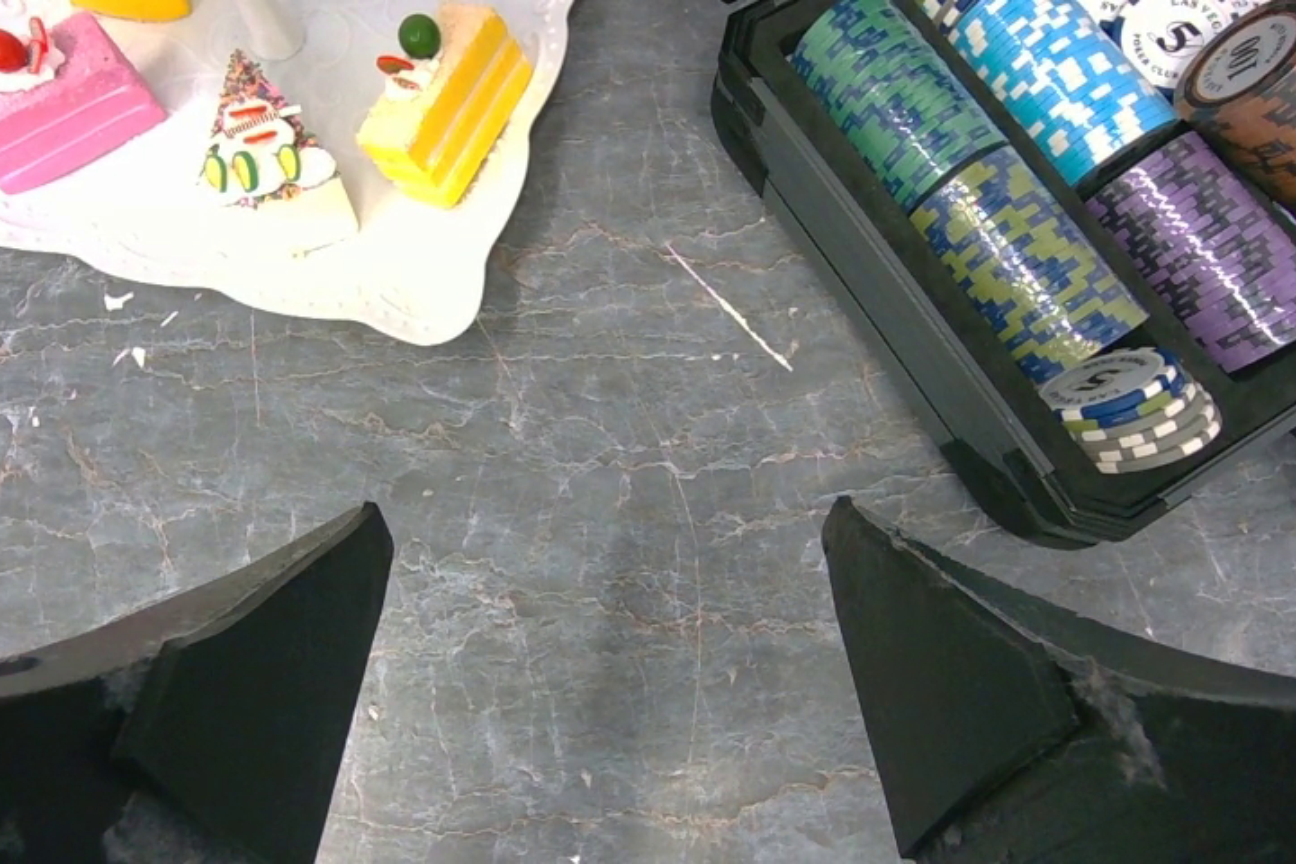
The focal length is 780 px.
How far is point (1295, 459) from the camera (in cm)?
27.8
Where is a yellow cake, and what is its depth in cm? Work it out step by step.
Pixel: (461, 76)
Endpoints: (381, 61), (499, 132)
Size in the image = sqrt((499 - 381)^2 + (132 - 61)^2) = 138 px
True size ≈ 4.6 cm
Depth = focal length * true size / size in the image = 780 * 4.6 / 138 = 26.0 cm
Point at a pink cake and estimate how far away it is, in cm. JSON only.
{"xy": [31, 134], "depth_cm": 28.0}
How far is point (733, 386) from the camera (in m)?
0.284
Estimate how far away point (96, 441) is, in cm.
27.9
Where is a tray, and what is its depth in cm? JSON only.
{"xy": [396, 279], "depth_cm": 28.1}
